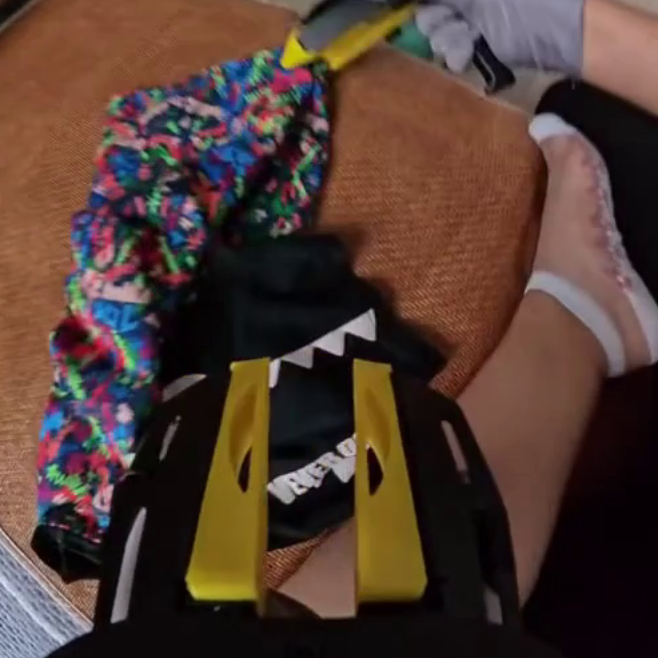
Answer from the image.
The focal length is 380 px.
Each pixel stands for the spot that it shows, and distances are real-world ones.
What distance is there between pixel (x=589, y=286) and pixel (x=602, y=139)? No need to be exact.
Approx. 24 centimeters.

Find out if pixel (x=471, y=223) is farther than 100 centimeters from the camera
No.

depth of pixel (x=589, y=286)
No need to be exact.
Approx. 41 centimeters.

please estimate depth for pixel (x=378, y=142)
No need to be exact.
Approx. 53 centimeters.

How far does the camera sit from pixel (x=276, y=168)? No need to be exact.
Approx. 49 centimeters.

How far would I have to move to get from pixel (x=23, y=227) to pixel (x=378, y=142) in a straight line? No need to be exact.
Approx. 59 centimeters.

